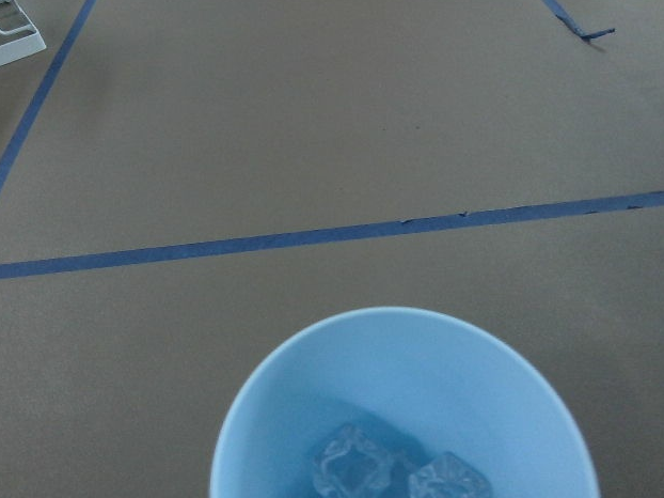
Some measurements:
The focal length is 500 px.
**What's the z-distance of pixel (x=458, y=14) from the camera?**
40.2 centimetres

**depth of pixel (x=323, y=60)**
36.9 centimetres

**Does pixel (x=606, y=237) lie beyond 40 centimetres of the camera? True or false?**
False

